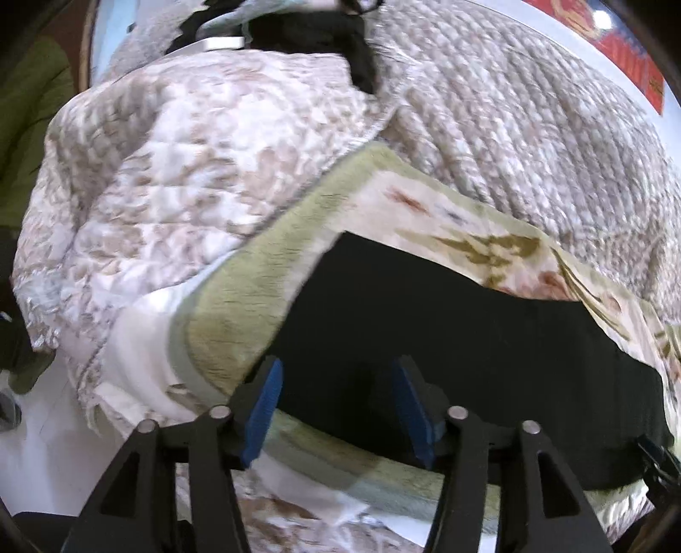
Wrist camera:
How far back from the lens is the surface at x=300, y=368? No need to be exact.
14 cm

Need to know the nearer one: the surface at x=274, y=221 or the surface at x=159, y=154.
The surface at x=159, y=154

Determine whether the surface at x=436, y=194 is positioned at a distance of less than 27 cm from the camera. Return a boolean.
False

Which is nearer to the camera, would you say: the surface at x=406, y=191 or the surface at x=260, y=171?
The surface at x=260, y=171

